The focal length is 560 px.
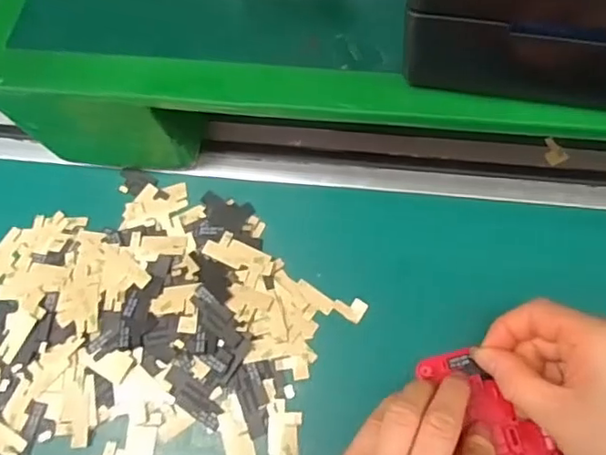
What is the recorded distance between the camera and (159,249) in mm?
359

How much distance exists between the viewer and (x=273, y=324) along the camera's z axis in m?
0.341

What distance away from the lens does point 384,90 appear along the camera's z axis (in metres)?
0.259

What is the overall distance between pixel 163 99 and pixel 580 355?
0.237 metres

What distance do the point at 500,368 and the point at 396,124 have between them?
0.451 feet

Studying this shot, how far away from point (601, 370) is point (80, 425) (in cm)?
27.1

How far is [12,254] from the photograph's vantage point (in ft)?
1.227

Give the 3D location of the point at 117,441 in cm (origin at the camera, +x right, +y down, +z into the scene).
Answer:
(-9.8, 11.2, 33.6)

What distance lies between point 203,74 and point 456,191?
0.179 metres

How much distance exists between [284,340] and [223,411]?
4.9 cm

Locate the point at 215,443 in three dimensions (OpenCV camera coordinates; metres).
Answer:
(-0.045, 0.113, 0.331)

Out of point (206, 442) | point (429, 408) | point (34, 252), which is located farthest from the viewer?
point (34, 252)

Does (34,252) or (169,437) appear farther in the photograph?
(34,252)

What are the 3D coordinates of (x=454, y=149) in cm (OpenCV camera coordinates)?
(10.1, -5.2, 36.0)

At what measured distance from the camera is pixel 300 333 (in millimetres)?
340

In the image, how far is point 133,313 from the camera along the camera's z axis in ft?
1.145

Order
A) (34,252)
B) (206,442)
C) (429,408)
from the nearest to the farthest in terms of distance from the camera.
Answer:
1. (429,408)
2. (206,442)
3. (34,252)

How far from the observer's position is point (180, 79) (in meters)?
0.282

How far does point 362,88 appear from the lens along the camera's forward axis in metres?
0.261

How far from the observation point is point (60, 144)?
1.163ft

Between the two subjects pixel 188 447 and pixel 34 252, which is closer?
pixel 188 447

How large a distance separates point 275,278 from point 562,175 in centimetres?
19.2

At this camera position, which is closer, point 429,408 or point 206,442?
point 429,408
